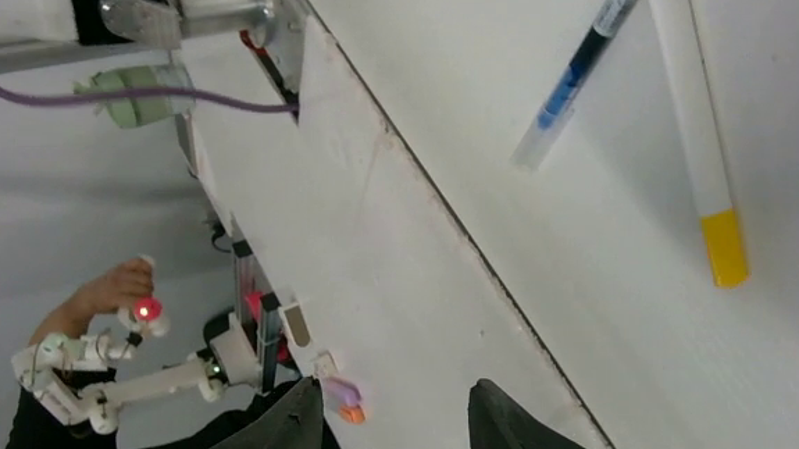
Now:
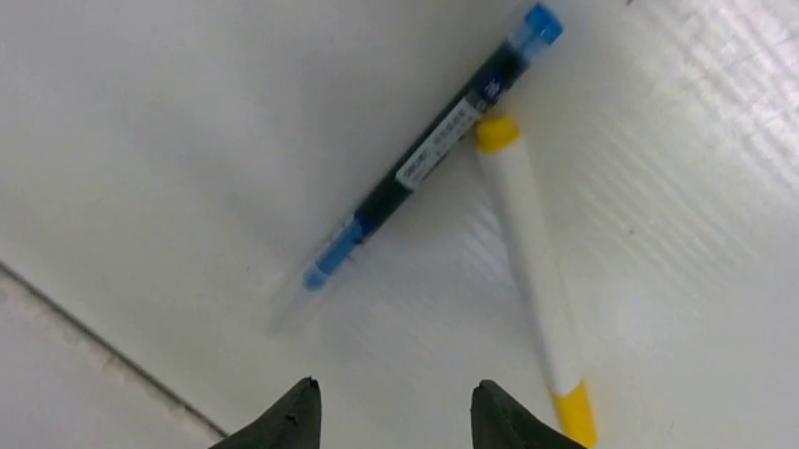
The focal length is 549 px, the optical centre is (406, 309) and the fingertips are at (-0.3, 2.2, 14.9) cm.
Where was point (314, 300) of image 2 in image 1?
[544, 138]
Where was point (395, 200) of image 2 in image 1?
[593, 46]
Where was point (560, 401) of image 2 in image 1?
[703, 223]
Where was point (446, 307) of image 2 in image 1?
[629, 141]
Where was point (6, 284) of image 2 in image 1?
[395, 139]
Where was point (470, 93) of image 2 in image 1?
out of view
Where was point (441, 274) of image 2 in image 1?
[626, 111]
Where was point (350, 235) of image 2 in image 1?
[565, 80]
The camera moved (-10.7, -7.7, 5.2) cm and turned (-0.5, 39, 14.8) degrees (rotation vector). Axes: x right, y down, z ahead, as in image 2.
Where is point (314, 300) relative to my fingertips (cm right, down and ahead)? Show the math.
In image 1: (544, 138)
Lens distortion: small
With the camera's turn undone = (544, 138) rotated by (0.5, -39, -14.8) degrees = (98, 136)
Disparity in x = 98 - 314 = -216 px
Pixels from centre = 98 - 406 = -308 px
Depth = (focal length × move right - pixels from centre × move ahead) / disparity = (549 × (-10.7) - (-308) × 5.2) / (-216) = (-5874.3 - (-1601.6)) / (-216) = -4272.7 / (-216) = 19.8 cm
Right of the camera = (x - centre x) × depth / focal length = (314 - 406) × 19.8 / 549 = -3.3 cm
Down from the camera = (y - centre y) × depth / focal length = (300 - 309) × 19.8 / 549 = -0.3 cm
Offset = (right, down, depth) - fingertips = (-3.3, -0.3, 19.8) - (-0.3, 2.2, 14.9) = (-3.0, -2.5, 4.9) cm
Is that point where the fingertips would close? no
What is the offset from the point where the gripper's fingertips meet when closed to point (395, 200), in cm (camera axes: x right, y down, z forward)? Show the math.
In image 1: (593, 46)
Lens distortion: small
With the camera's turn undone = (593, 46) rotated by (0.5, -39, -14.8) degrees = (127, 37)
Disparity in x = 127 - 395 = -268 px
Pixels from centre = 127 - 406 = -279 px
Depth = (focal length × move right - pixels from centre × move ahead) / disparity = (549 × (-10.7) - (-279) × 5.2) / (-268) = (-5874.3 - (-1450.8)) / (-268) = -4423.5 / (-268) = 16.5 cm
Right of the camera = (x - centre x) × depth / focal length = (395 - 406) × 16.5 / 549 = -0.3 cm
Down from the camera = (y - centre y) × depth / focal length = (200 - 309) × 16.5 / 549 = -3.3 cm
Offset = (right, down, depth) - fingertips = (-0.3, -3.3, 16.5) - (-0.3, 2.2, 14.9) = (0.0, -5.5, 1.6) cm
Is that point where the fingertips would close? no
